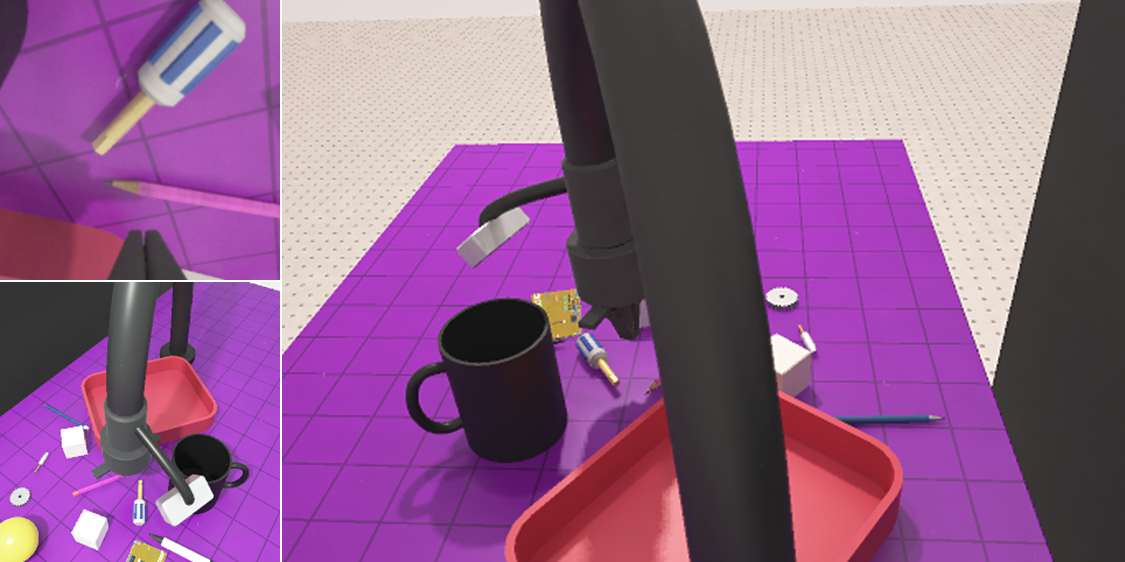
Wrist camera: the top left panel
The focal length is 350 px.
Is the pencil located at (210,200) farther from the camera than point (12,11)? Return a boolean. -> true
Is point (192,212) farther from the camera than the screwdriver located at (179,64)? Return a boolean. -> true
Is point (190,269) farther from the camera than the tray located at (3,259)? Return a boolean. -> true
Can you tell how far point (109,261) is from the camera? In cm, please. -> It's 20.0 cm away.
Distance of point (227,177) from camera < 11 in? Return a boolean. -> true
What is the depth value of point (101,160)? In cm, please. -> That's 17.8 cm.
